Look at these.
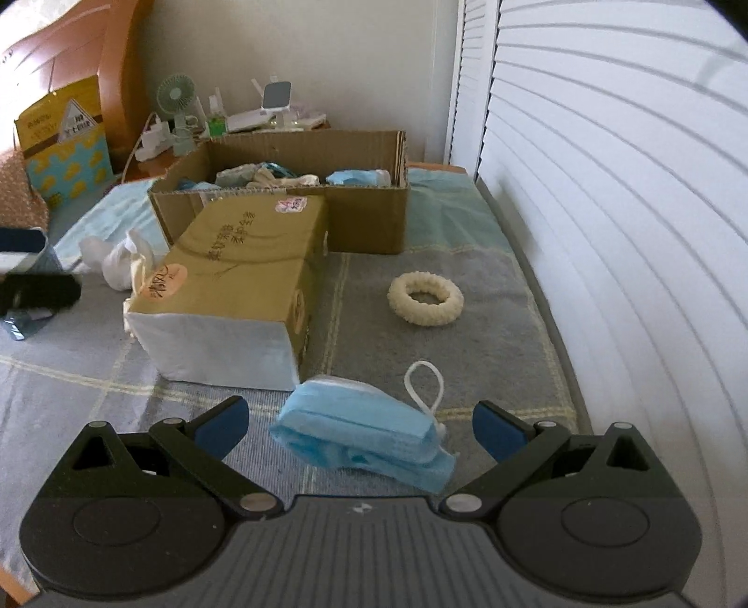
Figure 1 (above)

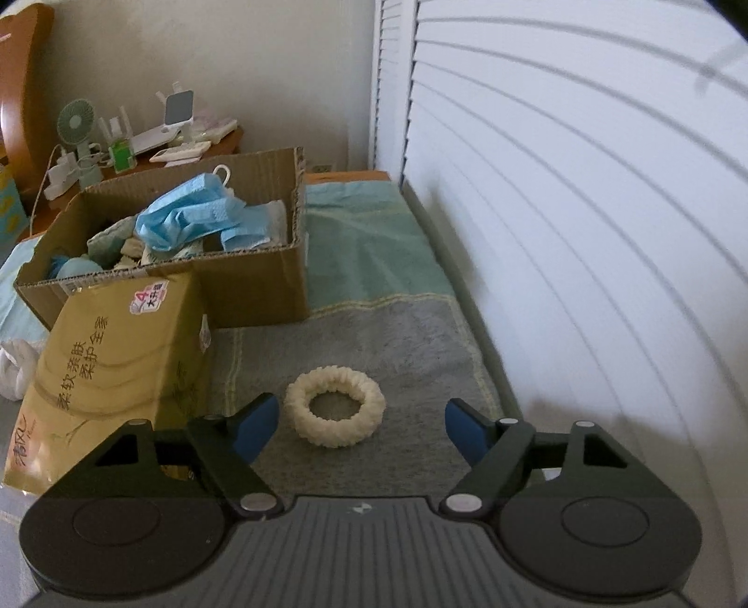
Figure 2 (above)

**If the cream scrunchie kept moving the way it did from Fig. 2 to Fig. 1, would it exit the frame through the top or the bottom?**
the top

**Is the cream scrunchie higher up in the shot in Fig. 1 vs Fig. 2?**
yes

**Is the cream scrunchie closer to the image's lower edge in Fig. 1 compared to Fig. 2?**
no

